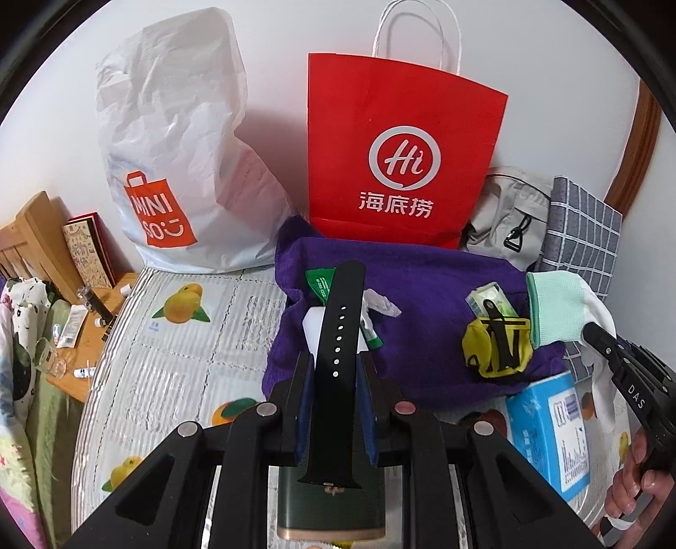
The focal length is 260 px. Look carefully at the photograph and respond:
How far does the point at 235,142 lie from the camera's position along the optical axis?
0.212 m

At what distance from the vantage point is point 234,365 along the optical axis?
0.263 metres

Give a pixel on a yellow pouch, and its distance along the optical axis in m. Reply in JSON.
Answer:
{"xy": [497, 344], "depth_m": 0.259}

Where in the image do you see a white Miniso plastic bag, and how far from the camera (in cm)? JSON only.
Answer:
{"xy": [169, 169], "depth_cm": 18.4}

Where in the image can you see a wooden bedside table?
(85, 330)

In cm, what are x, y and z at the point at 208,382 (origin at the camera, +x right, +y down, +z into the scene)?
(-13.7, 9.7, 24.7)

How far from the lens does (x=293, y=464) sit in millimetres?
64

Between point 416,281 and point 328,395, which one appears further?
point 416,281

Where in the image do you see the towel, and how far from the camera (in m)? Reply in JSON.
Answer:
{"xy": [423, 321], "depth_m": 0.310}

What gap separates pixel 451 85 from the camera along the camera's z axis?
18.7cm

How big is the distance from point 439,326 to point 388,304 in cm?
7.2

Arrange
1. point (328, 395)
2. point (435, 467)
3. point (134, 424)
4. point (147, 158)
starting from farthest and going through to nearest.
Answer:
point (134, 424) → point (147, 158) → point (328, 395) → point (435, 467)

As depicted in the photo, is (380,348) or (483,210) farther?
(483,210)

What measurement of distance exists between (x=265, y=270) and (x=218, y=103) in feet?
0.749

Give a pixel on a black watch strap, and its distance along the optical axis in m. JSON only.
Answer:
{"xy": [338, 338], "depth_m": 0.125}

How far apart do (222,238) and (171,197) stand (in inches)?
3.13

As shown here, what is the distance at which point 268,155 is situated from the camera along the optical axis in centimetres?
36.6

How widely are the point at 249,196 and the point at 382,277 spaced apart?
0.657 ft

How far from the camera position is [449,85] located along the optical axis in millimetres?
187

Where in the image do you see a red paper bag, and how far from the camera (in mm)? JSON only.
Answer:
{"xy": [402, 156], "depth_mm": 262}

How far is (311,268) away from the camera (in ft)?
1.105

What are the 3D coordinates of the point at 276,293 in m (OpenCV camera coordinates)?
(-0.073, 0.000, 0.328)

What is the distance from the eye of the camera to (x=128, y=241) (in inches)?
19.35
